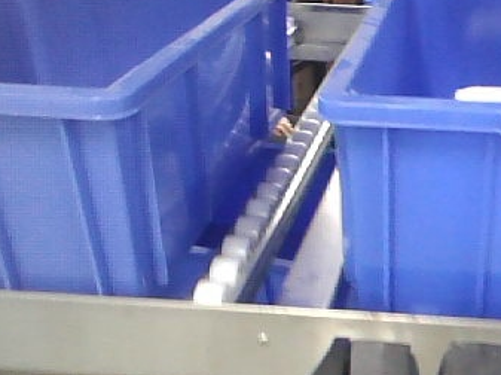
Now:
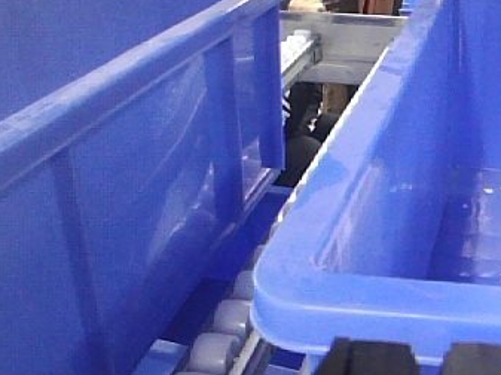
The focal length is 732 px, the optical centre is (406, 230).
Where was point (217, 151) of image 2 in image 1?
[250, 91]
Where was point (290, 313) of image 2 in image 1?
[336, 103]
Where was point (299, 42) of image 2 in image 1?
hidden
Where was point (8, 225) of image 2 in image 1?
[172, 100]
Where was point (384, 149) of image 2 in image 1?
[366, 62]
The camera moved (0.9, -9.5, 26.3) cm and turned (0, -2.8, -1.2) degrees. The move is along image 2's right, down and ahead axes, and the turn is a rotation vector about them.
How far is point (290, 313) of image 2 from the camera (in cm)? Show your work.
Same point in image 1: (336, 103)
Lens distortion: small
Without the rotation = (336, 103) rotated by (0, 2.8, 1.2) degrees = (375, 102)
Shift in y = 102 - 313 = -211 px
Pixels from centre = 102 - 230 = -128 px
Depth = (focal length * move down - pixels from centre * move ahead) / shift = (732 * (-9.5) - (-128) * 26.3) / (-211) = (-6954 - (-3366.4)) / (-211) = -3587.6 / (-211) = 17.0 cm
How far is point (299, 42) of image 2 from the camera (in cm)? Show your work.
Same point in image 1: hidden, so can't triangulate
Depth by eye: about 105.1 cm
